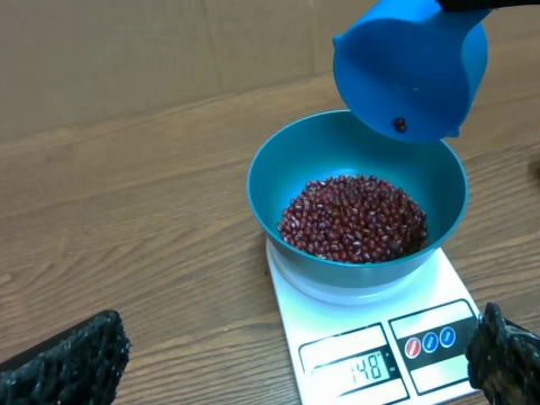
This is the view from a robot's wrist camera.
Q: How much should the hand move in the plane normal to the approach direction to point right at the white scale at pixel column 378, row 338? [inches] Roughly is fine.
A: right by 2in; down by 6in
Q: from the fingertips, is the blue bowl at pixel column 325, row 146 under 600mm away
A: yes
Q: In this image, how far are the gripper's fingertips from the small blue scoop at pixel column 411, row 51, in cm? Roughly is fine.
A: 16cm
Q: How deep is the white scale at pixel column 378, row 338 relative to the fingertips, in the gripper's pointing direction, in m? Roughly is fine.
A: 0.14m
